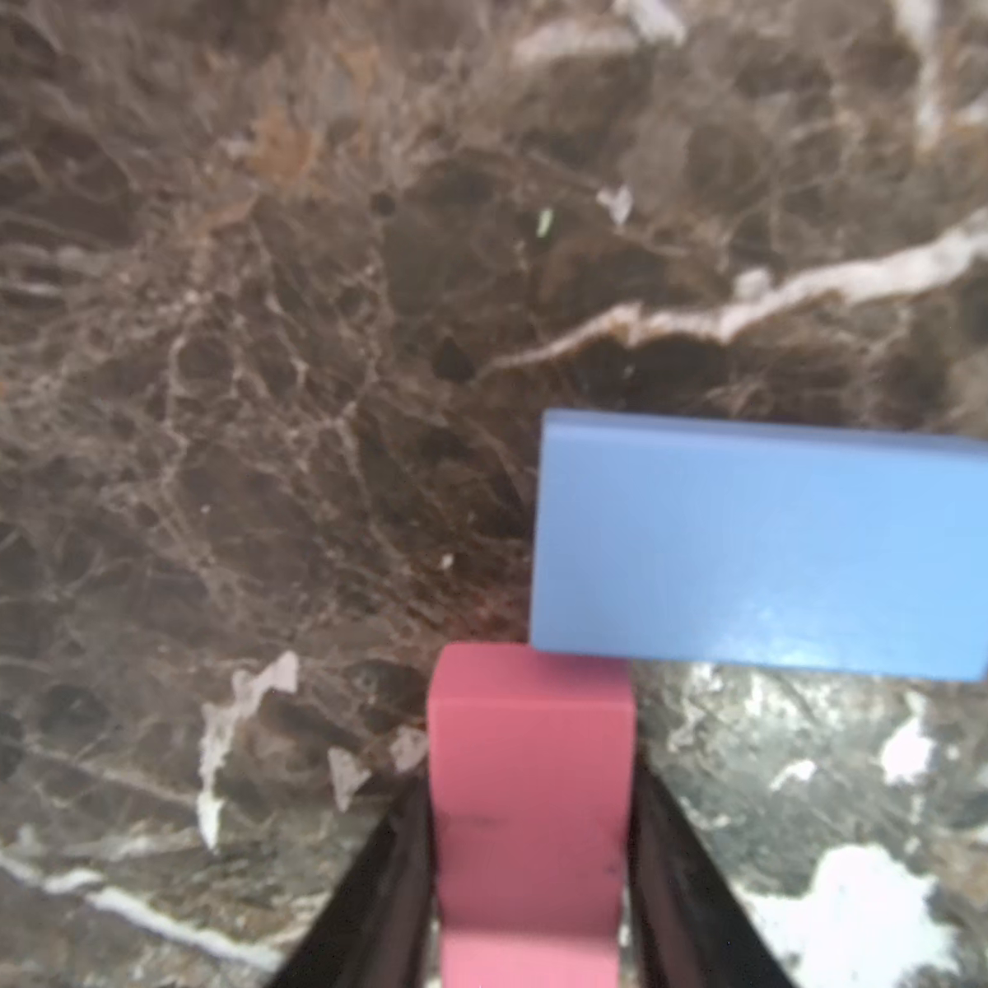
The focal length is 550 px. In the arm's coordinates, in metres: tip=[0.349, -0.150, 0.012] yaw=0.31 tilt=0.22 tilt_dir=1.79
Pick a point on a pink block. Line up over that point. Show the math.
Pink block: at (529, 715)
Where the gripper would land: (532, 804)
Offset right in the picture ≈ -0.001 m
Offset up in the picture ≈ 0.027 m
Picture right, in the arm's axes = (cos(yaw), sin(yaw)) = (cos(0.31), sin(0.31)) = (0.952, 0.305)
Picture up, in the arm's axes = (-sin(yaw), cos(yaw)) = (-0.305, 0.952)
Move = offset right × picture right + offset up × picture up = -0.001 × (0.952, 0.305) + 0.027 × (-0.305, 0.952) = (-0.009, 0.025) m
New position = tip + move = (0.349, -0.150) + (-0.009, 0.025) = (0.340, -0.125) m
Length of the move = √((-0.009)² + 0.025²) = 0.027 m
Lined up to begin with (within 0.02 m)? 0.027 ≥ 0.02, so no
